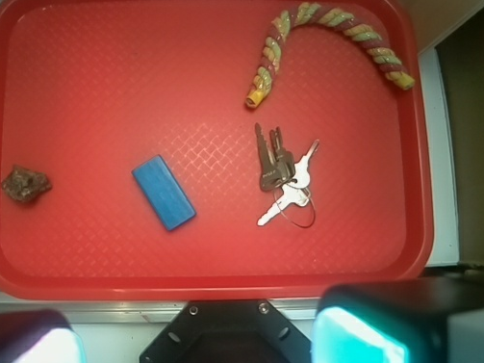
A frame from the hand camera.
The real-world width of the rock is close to 3.5 cm.
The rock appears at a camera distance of 26.1 cm.
